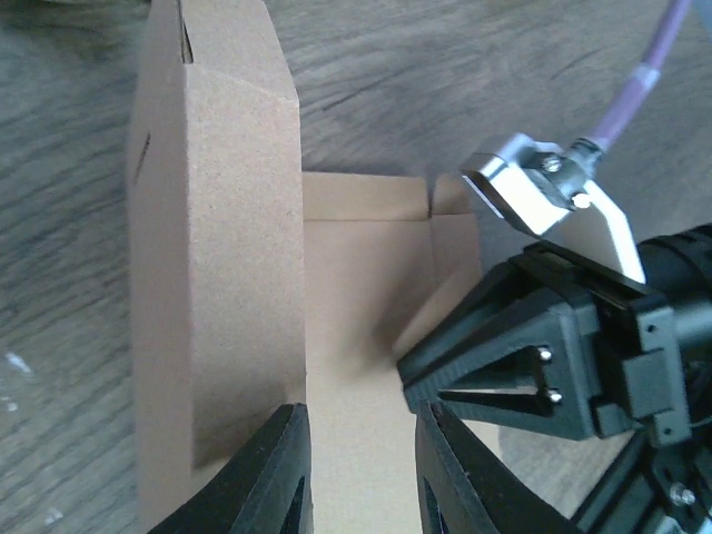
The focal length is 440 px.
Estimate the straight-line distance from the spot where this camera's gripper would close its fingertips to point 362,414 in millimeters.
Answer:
146

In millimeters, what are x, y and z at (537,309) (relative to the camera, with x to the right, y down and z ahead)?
(72, 16, 176)

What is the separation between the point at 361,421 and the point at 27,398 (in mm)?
151

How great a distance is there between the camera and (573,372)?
17.6 cm

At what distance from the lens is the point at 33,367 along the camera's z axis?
0.179 metres

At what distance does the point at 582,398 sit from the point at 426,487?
0.401 feet

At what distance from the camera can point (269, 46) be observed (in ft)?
0.334

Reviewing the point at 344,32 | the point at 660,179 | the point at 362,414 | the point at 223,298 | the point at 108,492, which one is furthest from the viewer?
the point at 660,179

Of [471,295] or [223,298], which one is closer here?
[223,298]

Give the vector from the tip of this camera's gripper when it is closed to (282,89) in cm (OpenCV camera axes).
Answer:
(-1.9, -7.6, 0.4)

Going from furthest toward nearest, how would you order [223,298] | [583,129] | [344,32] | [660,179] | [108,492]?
1. [660,179]
2. [583,129]
3. [344,32]
4. [108,492]
5. [223,298]

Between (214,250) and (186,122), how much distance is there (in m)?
0.026

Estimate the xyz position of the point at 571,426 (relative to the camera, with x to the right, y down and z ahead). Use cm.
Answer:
(8.9, 6.6, 18.3)

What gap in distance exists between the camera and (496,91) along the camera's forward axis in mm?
303

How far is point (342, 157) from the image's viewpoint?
0.248 metres

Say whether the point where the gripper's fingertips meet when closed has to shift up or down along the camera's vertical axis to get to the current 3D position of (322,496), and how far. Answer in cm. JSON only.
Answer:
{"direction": "down", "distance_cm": 8.0}

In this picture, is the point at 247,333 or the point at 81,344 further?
the point at 81,344

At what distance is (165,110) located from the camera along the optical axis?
0.104m

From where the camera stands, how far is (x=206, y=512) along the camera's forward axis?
0.175 feet

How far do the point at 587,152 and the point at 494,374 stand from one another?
0.353 ft

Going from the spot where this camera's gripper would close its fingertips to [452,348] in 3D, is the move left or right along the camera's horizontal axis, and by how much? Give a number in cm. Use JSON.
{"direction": "right", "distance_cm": 4.1}

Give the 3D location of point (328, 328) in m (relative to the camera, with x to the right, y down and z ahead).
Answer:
(-0.017, 0.031, 0.232)

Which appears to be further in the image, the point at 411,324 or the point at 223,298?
the point at 411,324

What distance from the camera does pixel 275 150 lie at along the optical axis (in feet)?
0.319

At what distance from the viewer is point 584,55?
34.7 cm

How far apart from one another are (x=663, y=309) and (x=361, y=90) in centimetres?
19.4

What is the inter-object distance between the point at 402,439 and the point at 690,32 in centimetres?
46.8
